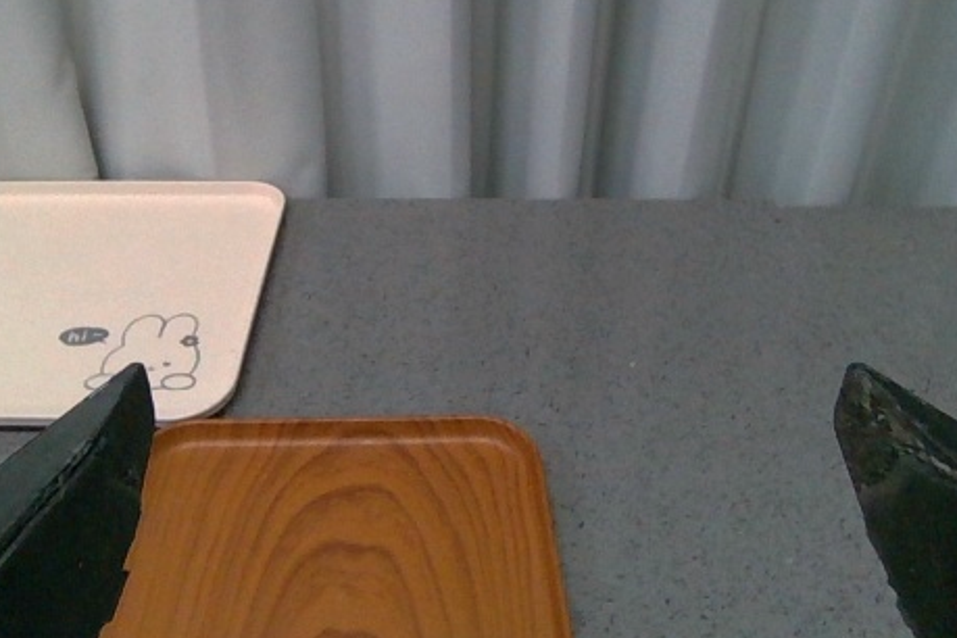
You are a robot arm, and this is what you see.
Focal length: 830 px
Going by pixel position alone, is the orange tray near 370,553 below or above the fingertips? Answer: below
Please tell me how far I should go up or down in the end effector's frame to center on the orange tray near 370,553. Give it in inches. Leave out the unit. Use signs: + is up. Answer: -11.1
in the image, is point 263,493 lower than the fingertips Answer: yes
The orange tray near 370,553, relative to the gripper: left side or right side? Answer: left
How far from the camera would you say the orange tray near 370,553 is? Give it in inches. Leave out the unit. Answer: 15.9
